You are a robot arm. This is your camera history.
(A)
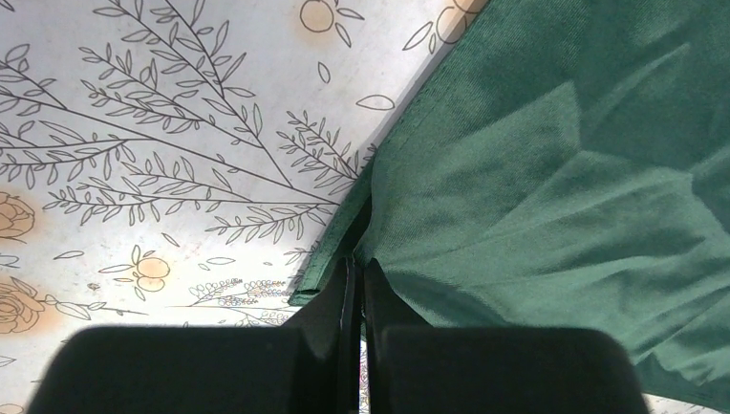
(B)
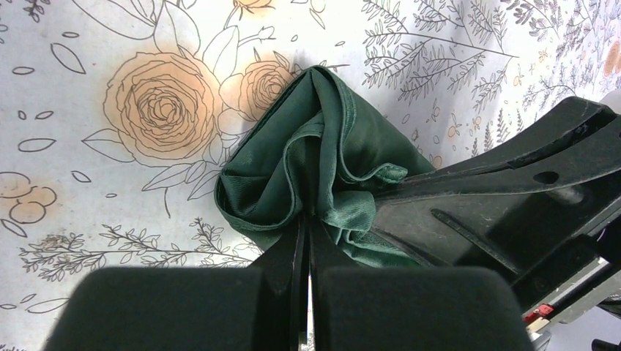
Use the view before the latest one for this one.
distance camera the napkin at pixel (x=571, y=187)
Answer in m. That's 0.157 m.
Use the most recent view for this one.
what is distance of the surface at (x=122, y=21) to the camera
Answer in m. 0.098 m, roughly.
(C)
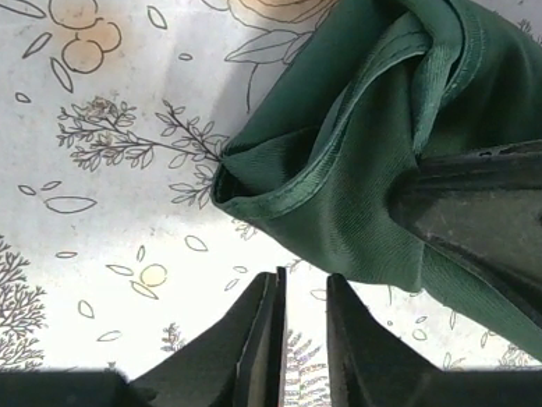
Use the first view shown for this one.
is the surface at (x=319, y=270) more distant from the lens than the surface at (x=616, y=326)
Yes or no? no
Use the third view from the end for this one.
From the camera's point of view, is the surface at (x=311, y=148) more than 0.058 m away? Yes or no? yes
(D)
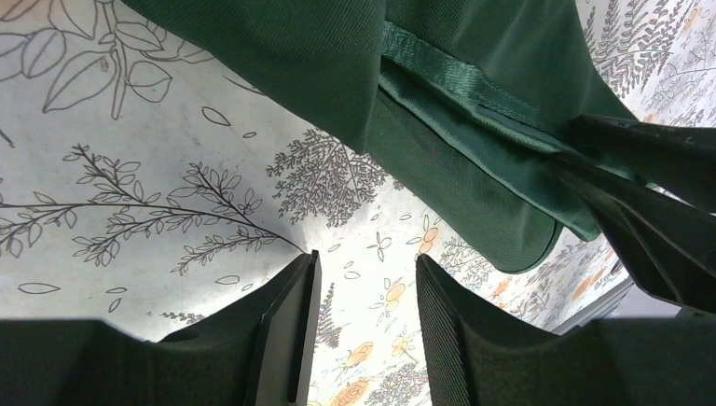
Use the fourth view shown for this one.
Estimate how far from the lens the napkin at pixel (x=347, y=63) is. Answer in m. 0.098 m from the camera.
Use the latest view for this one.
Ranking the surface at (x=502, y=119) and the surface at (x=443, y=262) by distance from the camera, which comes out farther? The surface at (x=443, y=262) sits farther back.
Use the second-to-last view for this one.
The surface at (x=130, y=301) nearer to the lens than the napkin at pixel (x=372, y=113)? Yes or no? no
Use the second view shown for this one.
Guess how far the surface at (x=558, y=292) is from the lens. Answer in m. Around 0.130 m.
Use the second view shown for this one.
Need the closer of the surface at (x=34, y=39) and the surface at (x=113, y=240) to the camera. Pretty sure it's the surface at (x=34, y=39).
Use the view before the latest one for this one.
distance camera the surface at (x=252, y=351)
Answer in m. The camera is 0.092 m from the surface at (x=252, y=351).
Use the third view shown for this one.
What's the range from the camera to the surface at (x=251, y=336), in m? 0.098 m or so.
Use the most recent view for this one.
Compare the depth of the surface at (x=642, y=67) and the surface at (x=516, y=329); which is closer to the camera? The nearer one is the surface at (x=516, y=329).
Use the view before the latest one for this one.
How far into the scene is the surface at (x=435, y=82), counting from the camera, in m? I'd estimate 0.130 m.
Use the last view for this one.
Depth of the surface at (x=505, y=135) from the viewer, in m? It's roughly 0.161 m from the lens.
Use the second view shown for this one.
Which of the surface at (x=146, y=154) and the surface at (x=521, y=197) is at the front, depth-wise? The surface at (x=146, y=154), I think.
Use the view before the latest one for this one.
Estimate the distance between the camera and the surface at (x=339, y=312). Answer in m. Around 0.110 m.
